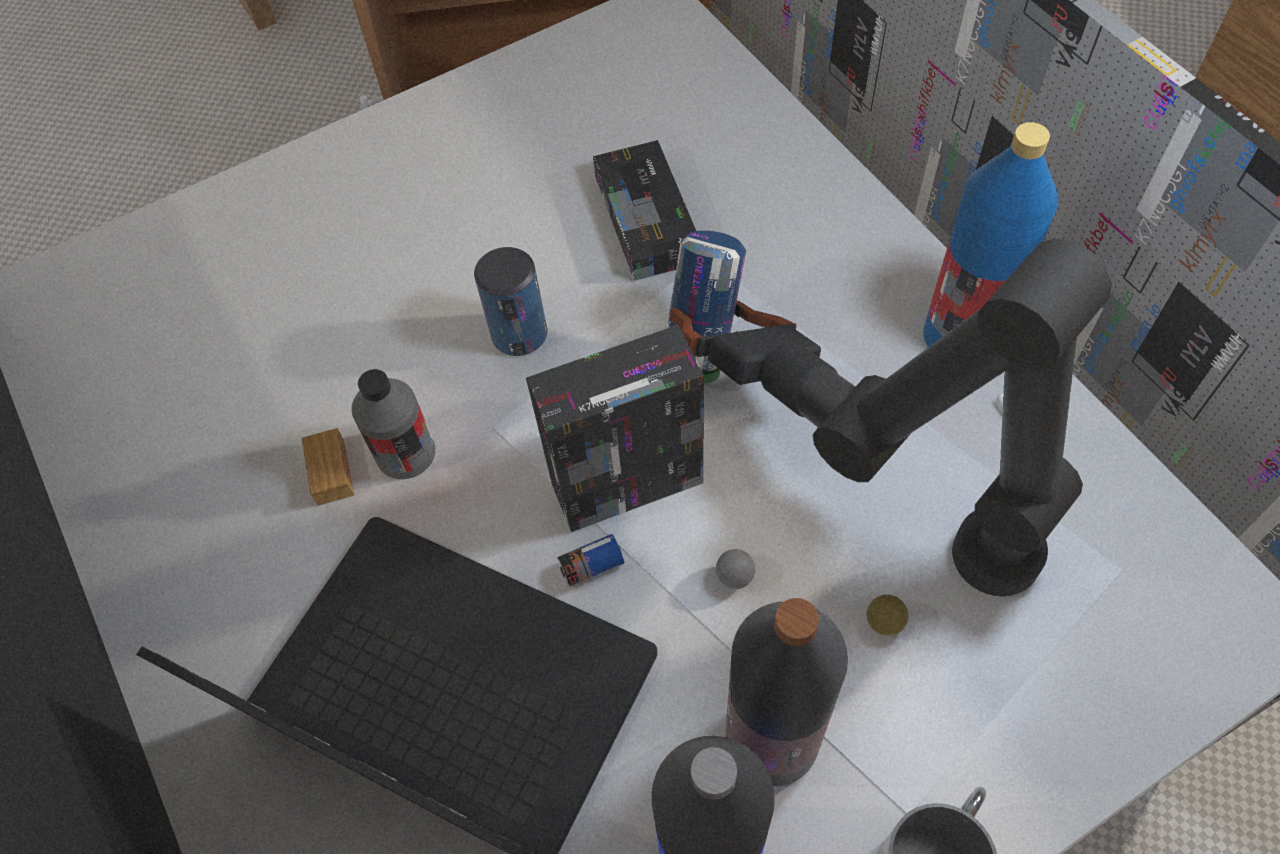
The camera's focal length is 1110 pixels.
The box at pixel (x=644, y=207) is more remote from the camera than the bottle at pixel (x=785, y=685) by 20.8 inches.
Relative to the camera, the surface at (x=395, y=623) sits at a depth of 43.6 inches.
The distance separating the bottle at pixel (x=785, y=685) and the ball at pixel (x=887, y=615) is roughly 11.2 inches.
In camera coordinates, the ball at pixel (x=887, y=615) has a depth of 41.7 inches.
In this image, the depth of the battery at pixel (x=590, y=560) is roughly 43.7 inches.
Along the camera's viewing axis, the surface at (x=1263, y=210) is 39.3 inches out.
